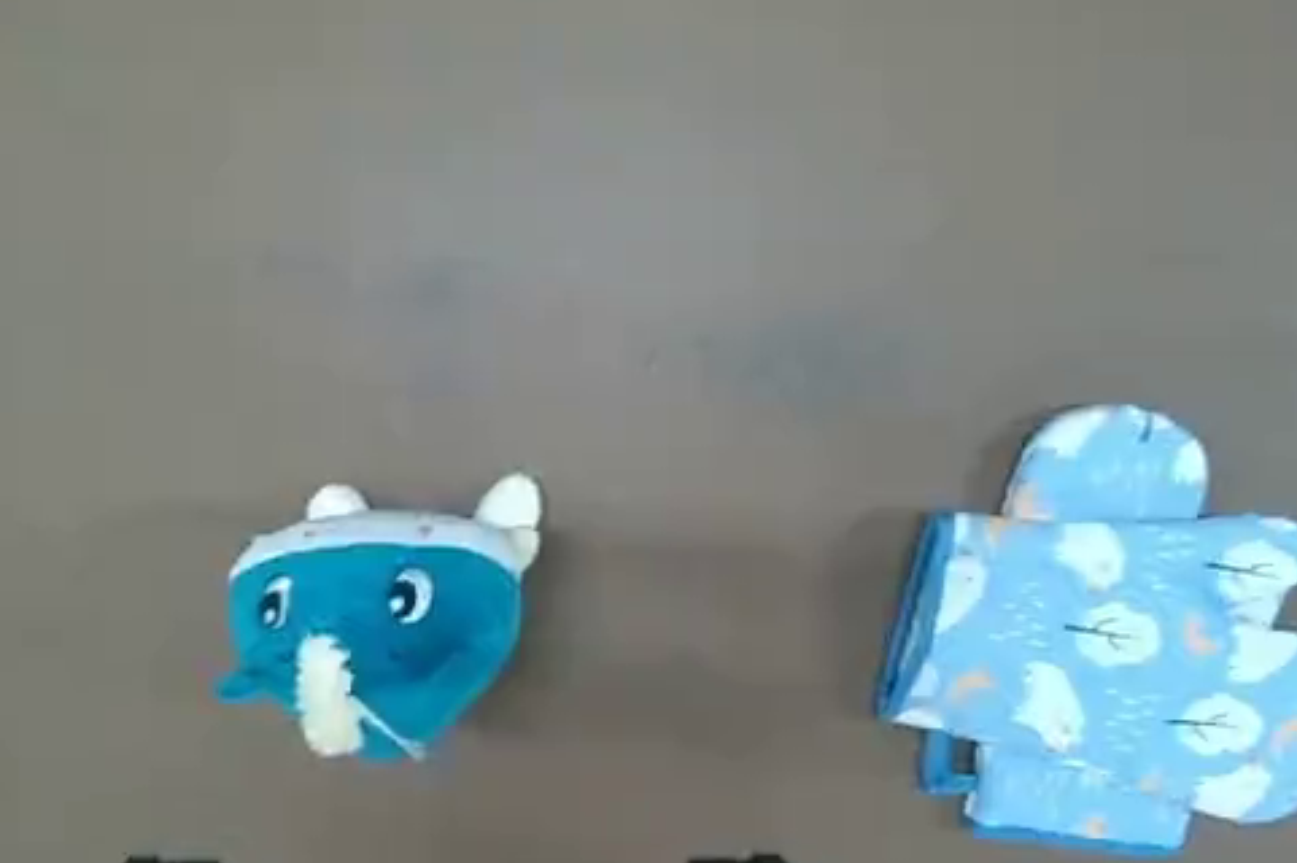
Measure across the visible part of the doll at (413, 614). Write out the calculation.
Actual size ~ 13.6 cm
Opposite edges: (227, 604), (520, 620)
Apparent size = sqrt((520 - 227)**2 + (620 - 604)**2) = 293 px
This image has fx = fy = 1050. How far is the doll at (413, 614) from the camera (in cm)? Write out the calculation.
Depth = focal length * actual size / apparent size = 1050 * 13.6 / 293 = 48.7 cm
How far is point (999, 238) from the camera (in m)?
0.579
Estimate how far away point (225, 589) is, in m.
0.639
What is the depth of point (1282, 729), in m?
0.588
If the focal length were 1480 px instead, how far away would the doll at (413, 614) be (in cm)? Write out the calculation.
Depth = focal length * actual size / apparent size = 1480 * 13.6 / 293 = 68.7 cm
